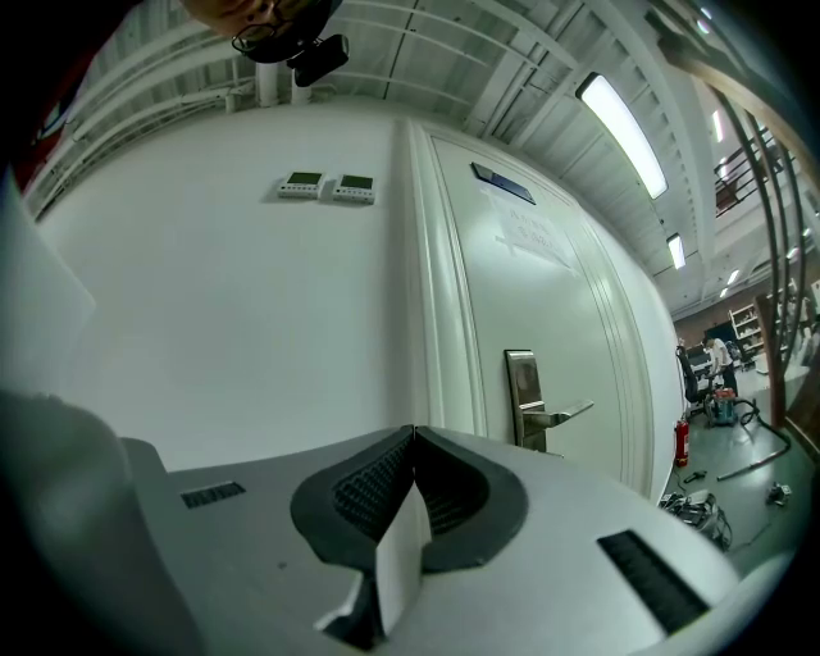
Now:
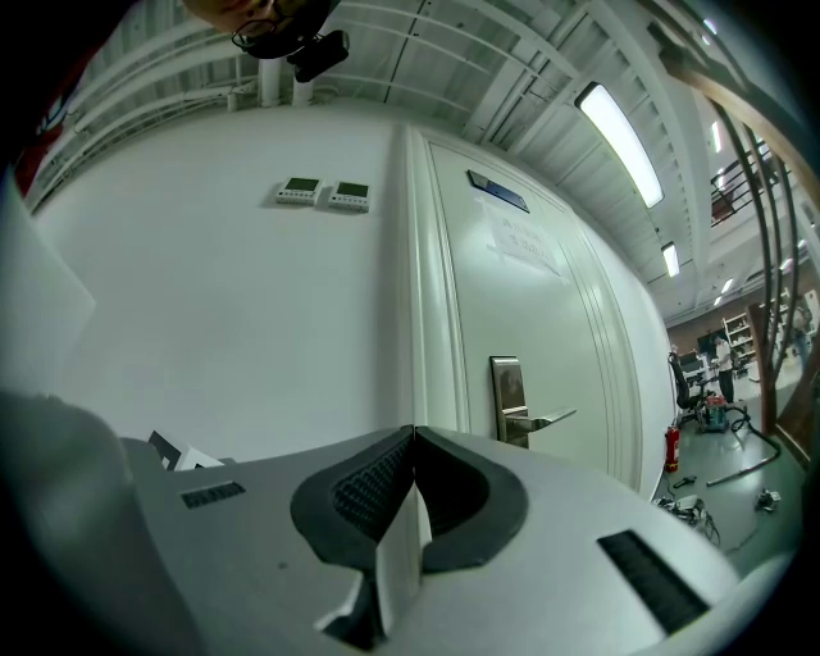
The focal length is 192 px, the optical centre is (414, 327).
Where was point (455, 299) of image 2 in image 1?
[467, 291]
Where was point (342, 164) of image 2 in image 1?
[345, 158]
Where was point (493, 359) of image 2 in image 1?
[508, 353]
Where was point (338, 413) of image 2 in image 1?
[349, 413]
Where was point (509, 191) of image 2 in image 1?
[514, 183]
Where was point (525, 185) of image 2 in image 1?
[530, 177]
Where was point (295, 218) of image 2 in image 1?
[298, 212]
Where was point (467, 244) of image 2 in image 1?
[475, 235]
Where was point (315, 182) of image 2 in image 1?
[318, 176]
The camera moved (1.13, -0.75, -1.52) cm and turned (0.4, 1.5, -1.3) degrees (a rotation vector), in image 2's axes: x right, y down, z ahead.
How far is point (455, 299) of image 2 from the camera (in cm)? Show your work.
Same point in image 1: (467, 291)
Lens distortion: small
With the camera's turn undone = (467, 291) rotated by (-0.4, -1.5, 1.3) degrees = (462, 294)
Disparity in x = 462 − 455 = 7 px, too small to triangulate
Estimated depth ≈ 37.7 cm
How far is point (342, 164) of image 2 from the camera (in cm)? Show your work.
Same point in image 1: (345, 158)
Lens distortion: too large to triangulate
Estimated depth ≈ 40.5 cm
